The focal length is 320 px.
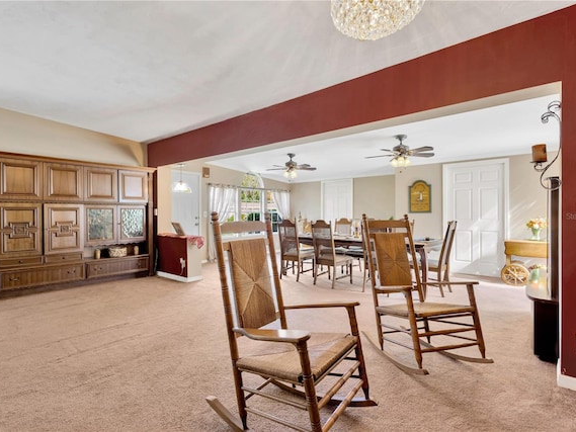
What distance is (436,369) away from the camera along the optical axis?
2.34 m

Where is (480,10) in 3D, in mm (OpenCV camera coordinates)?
(1268, -1358, 2152)

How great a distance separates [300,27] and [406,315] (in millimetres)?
2266

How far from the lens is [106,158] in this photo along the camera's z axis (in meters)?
5.37

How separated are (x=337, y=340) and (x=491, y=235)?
5472 millimetres

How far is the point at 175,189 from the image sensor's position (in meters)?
6.60

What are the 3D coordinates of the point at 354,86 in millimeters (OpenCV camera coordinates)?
(654, -1275, 3166)

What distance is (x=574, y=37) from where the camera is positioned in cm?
209

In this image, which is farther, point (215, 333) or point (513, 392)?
point (215, 333)

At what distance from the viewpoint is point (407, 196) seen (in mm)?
7001

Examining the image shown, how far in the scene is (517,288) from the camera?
4.91 meters

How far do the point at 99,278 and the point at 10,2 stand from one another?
159 inches

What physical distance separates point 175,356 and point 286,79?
2.75m

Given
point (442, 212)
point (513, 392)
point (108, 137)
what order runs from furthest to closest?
point (442, 212) > point (108, 137) > point (513, 392)

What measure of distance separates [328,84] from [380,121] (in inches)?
27.9

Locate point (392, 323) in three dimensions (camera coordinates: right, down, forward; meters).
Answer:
(1.08, 1.12, 3.36)

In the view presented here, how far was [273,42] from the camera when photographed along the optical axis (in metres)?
2.60

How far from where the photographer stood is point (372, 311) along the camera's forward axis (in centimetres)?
372

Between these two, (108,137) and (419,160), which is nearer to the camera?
(108,137)

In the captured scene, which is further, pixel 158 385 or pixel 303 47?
pixel 303 47

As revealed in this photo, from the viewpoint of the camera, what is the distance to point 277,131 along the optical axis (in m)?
3.88

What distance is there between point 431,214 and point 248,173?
468 centimetres

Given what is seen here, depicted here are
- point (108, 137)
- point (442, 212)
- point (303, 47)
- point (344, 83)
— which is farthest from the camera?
point (442, 212)
